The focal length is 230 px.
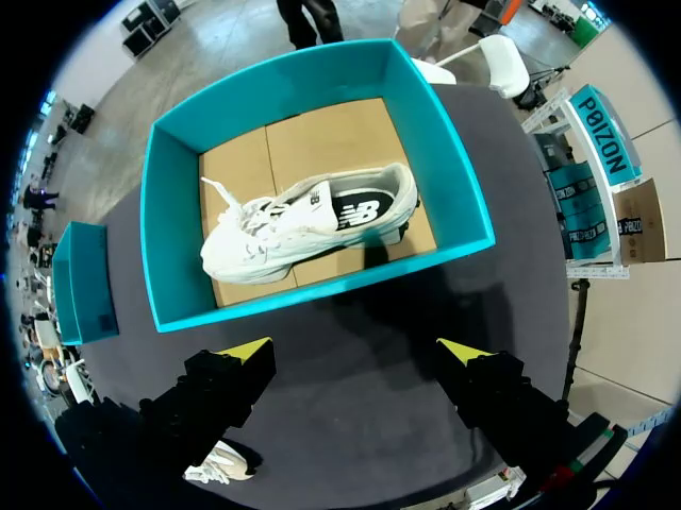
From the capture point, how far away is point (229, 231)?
0.234 meters

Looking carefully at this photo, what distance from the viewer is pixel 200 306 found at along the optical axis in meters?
0.265

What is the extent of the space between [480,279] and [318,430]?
37.7 centimetres

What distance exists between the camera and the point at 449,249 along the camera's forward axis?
0.181 metres

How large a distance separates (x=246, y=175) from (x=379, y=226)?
246 mm

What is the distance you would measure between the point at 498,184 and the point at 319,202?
32.4 centimetres

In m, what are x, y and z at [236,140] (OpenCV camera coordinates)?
(-0.210, -0.214, 0.315)

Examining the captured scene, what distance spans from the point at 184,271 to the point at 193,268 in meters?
0.022

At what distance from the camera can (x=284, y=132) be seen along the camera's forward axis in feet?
1.040

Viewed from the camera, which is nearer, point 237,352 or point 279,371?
point 237,352

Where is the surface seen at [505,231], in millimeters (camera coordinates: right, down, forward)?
(260, -52, 321)

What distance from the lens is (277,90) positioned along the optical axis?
244 millimetres

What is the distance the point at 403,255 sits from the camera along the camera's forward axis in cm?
31.9

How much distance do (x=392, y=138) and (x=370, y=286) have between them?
23.6 cm

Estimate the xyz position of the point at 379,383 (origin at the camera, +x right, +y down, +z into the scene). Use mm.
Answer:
(38, 190, 312)

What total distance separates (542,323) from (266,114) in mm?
635

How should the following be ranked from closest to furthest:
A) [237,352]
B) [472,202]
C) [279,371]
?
[237,352] < [472,202] < [279,371]

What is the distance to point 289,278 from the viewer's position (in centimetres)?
31.7

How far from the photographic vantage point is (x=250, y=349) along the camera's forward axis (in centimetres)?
8.9

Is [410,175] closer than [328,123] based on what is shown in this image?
Yes

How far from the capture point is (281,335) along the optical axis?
0.312 meters

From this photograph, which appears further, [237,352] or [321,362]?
[321,362]

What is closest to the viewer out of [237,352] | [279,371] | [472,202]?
[237,352]
